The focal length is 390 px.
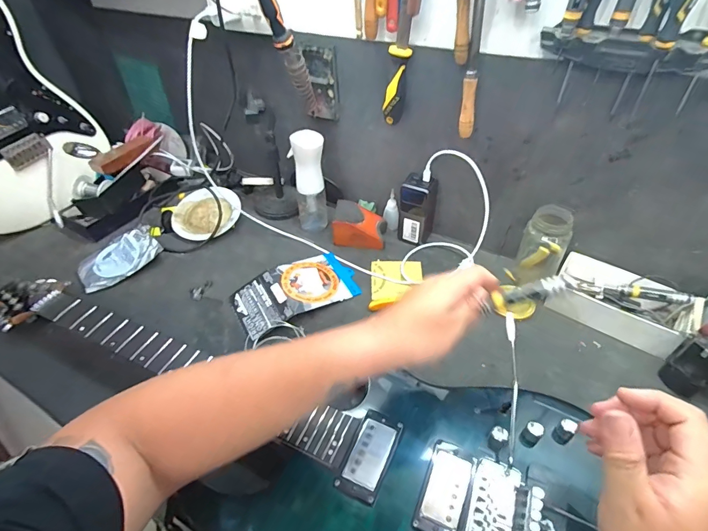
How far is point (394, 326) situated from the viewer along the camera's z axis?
1.204 ft

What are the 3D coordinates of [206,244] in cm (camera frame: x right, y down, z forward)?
(-28.6, -4.0, 76.3)

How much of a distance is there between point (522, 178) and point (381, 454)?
470 millimetres

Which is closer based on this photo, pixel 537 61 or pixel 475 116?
pixel 537 61

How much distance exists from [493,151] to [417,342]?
390 mm

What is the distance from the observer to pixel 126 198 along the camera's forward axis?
32.59 inches

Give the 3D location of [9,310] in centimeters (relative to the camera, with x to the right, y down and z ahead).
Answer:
(-56.5, 7.3, 64.5)

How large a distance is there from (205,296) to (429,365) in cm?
39.1

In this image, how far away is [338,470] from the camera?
418 millimetres

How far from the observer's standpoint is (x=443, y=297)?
1.228ft

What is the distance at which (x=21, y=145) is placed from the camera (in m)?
0.767

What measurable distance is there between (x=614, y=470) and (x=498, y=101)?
0.481m

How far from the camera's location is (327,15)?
0.745m

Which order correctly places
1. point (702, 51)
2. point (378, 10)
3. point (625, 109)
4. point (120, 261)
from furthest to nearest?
point (120, 261), point (378, 10), point (625, 109), point (702, 51)

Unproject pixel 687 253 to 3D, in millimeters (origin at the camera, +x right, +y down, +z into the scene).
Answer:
(494, -17, 584)

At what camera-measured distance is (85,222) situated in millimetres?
793

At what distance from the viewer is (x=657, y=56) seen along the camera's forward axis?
1.444 ft

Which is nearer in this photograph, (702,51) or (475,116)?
(702,51)

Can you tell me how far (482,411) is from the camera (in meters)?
0.469

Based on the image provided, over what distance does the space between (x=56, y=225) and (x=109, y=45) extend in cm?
47.6

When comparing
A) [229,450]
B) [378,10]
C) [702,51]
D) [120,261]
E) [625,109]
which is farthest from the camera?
[120,261]

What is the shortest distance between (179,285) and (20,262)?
14.87 inches

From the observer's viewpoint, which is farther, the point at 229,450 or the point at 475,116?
the point at 475,116
